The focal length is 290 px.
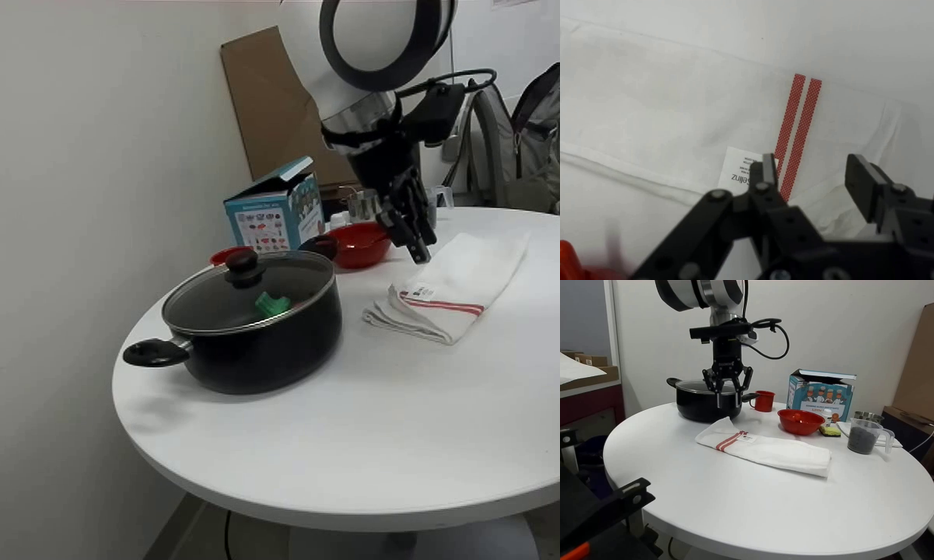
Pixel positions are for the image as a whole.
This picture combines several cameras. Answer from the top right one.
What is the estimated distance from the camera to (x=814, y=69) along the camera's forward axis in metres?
0.258

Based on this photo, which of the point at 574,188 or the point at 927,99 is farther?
the point at 574,188

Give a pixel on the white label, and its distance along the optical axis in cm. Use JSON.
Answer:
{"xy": [736, 171], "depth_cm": 28.4}

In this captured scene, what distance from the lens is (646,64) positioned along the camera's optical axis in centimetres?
29.5

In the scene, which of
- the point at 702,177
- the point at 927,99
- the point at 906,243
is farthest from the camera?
the point at 702,177

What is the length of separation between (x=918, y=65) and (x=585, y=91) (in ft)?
1.073

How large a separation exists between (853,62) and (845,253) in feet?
0.665

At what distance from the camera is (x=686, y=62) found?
11.21 inches

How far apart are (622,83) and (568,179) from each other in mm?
129

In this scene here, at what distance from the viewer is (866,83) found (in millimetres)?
249

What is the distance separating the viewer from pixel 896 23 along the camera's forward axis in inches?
9.48

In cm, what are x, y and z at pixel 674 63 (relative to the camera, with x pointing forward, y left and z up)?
(28.8, 7.1, 7.6)

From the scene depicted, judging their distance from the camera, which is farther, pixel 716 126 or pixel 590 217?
pixel 590 217

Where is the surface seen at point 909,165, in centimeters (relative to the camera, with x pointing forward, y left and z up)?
(24.8, -14.4, -2.3)

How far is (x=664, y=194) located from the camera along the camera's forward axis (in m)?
0.305

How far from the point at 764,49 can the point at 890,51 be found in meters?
0.111

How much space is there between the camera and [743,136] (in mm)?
278

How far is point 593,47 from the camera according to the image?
30.6 cm
